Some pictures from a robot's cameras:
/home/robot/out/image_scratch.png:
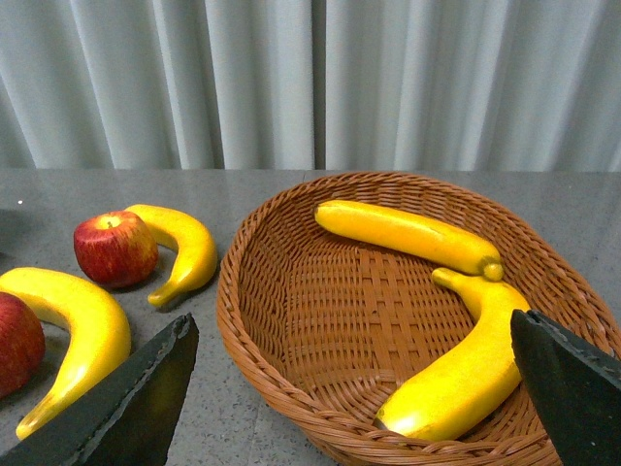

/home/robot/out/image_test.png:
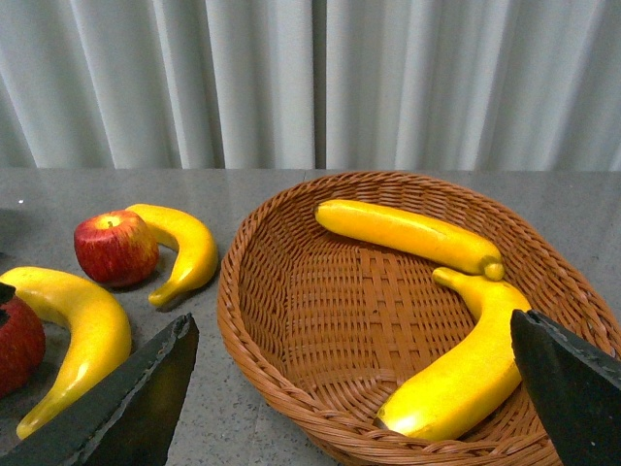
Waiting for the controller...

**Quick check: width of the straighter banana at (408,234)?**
About 39 millimetres, judging by the image.

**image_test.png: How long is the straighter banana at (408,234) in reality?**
Estimated 179 millimetres.

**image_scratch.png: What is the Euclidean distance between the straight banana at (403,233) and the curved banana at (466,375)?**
176 millimetres or so.

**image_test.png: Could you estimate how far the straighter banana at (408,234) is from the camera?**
Roughly 371 millimetres.

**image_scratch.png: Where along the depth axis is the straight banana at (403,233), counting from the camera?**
The straight banana at (403,233) sits about 373 millimetres away.

